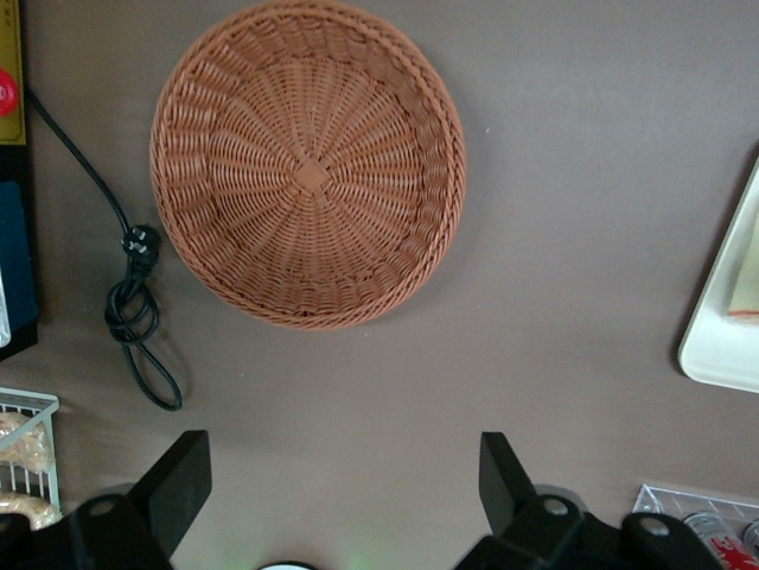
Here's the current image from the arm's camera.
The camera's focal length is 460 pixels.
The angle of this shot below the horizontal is 72°.
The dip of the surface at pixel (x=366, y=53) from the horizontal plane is 61°.
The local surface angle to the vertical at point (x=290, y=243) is 89°.
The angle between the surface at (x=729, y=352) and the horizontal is 0°.
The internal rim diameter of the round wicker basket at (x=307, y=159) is 27.4 cm.
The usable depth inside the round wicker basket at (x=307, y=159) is 4.5 cm.
